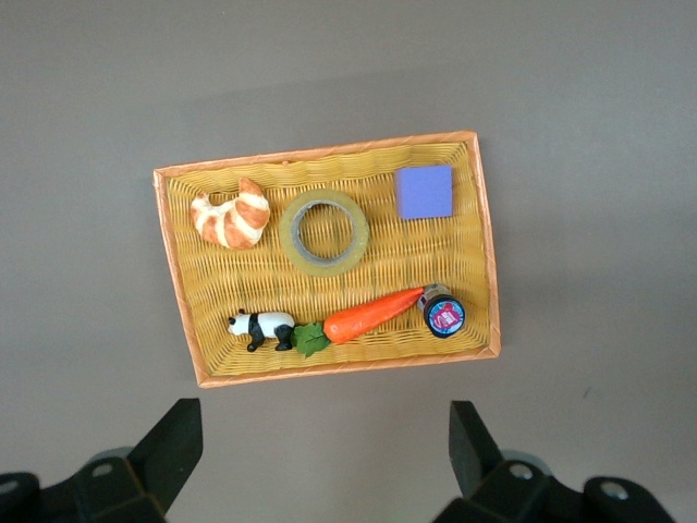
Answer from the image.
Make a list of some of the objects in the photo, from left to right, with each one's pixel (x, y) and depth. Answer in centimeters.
yellow wicker basket: [210, 282], 57.4 cm
toy croissant: [240, 222], 52.7 cm
panda figurine: [277, 325], 56.2 cm
tape roll: [313, 265], 53.4 cm
orange toy carrot: [344, 326], 55.9 cm
purple block: [420, 192], 50.4 cm
small black-lidded jar: [443, 315], 50.4 cm

